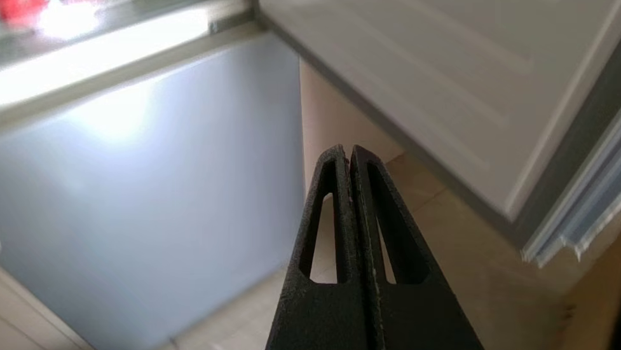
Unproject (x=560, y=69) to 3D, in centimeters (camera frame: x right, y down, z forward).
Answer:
(19.1, -8.1, 30.9)

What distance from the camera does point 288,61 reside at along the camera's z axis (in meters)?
0.793

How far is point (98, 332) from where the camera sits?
943 millimetres

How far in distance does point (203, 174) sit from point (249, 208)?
7.70 inches

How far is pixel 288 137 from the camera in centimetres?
92.7

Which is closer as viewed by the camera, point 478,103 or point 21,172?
point 478,103

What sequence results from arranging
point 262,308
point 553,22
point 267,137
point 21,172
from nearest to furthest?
point 553,22, point 21,172, point 267,137, point 262,308

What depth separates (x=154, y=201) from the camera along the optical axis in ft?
2.620

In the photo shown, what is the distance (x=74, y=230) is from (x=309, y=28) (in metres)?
0.537

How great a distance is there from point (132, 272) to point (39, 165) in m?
0.351

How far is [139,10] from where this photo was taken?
0.665 meters

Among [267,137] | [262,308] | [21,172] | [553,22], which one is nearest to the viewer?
[553,22]

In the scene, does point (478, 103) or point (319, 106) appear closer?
point (478, 103)

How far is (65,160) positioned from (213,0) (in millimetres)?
357

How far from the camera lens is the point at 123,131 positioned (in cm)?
66.6

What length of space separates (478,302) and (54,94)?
1194 mm

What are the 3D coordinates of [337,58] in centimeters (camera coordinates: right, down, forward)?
(3.8, -16.3, 57.3)

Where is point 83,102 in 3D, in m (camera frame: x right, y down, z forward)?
(-0.335, -0.107, 0.603)

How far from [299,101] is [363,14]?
408mm

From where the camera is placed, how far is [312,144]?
1.136m

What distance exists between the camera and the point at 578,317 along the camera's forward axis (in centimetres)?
99.9

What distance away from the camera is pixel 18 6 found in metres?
0.580
